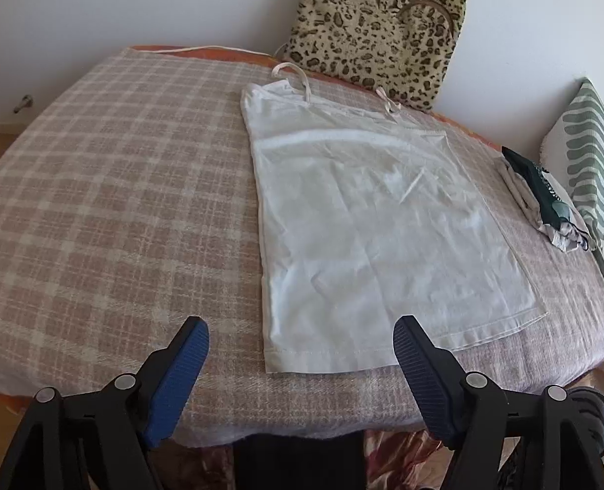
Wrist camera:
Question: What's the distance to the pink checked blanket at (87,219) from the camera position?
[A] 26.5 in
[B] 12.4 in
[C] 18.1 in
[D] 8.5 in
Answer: D

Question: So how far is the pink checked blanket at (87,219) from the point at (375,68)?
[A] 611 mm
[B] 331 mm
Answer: A

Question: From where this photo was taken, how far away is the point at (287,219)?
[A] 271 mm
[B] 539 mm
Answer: A

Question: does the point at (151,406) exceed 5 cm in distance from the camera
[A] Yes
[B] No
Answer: A

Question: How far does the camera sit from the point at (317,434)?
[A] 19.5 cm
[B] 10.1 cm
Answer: A

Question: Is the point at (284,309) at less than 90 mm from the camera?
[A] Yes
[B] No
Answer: B

